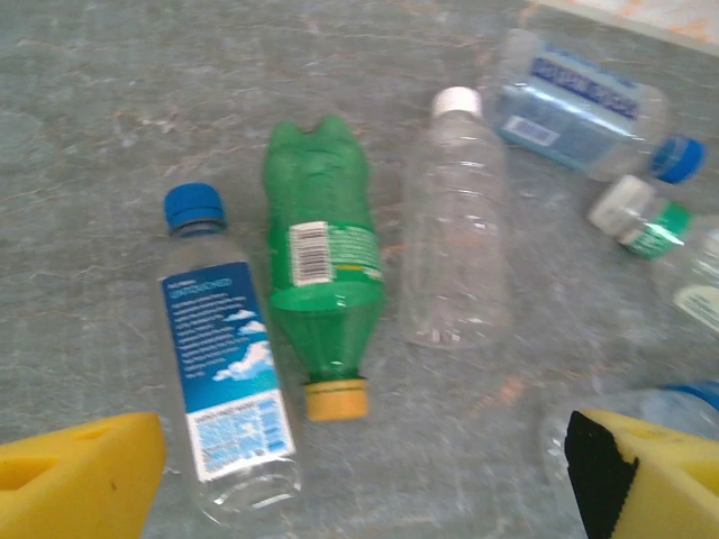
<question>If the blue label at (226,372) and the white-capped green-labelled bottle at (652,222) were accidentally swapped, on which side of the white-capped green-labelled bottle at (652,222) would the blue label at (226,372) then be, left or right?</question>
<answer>right</answer>
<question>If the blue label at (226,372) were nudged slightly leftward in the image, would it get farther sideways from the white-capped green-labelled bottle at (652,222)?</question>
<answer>yes</answer>
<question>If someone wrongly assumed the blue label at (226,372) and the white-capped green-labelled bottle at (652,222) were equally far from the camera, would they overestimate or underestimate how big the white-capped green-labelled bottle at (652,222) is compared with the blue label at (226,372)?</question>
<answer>underestimate</answer>
